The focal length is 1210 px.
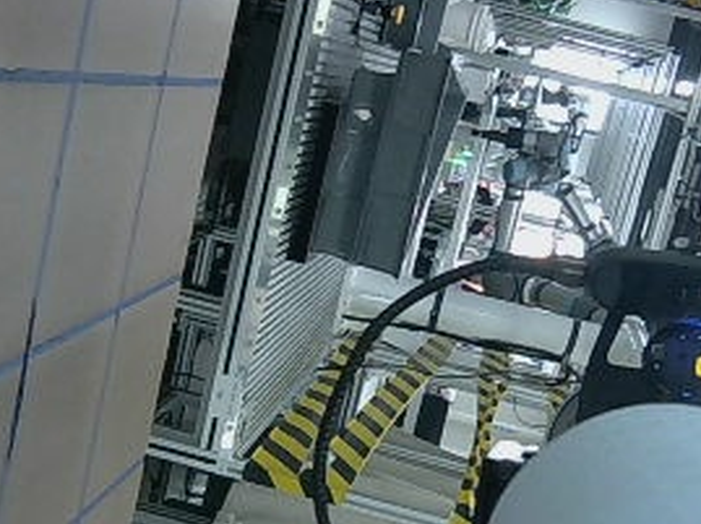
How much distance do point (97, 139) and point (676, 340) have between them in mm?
750

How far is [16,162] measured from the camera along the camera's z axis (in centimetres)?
93.4

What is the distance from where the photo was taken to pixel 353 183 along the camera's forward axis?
2196 millimetres

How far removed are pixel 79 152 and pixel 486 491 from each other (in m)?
0.747

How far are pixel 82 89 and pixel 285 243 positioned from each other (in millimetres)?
1182

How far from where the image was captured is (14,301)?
0.994 metres

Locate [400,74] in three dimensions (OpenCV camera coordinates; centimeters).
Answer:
(8.8, -32.7, 215.6)

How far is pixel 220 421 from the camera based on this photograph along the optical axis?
2.131m

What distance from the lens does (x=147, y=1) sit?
44.67 inches

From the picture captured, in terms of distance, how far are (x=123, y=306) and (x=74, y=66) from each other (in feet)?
1.203

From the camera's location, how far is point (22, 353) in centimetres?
104.3

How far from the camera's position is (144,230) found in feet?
4.310

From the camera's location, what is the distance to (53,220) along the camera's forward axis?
103.6 centimetres

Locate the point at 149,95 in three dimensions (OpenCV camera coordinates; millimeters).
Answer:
(-196, -162, 1211)

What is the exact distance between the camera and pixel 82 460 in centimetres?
129.0

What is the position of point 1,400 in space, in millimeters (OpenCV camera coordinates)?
(-292, 116, 1019)
